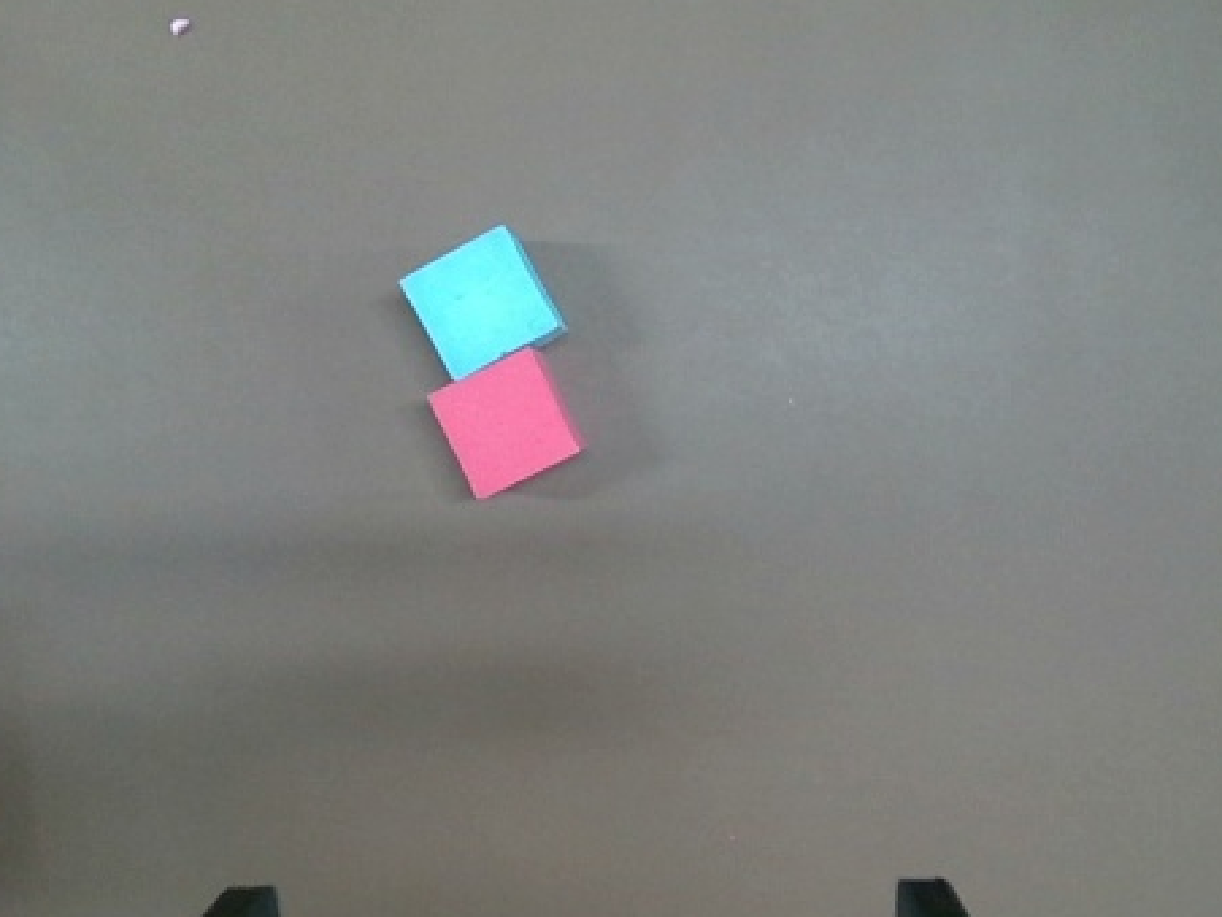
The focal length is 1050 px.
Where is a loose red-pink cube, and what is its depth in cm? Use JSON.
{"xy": [504, 423], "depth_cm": 53.5}
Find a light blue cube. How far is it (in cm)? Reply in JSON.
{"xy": [479, 301], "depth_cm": 52.8}
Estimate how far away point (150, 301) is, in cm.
58.8
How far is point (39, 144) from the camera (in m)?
0.579
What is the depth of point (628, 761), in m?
0.615
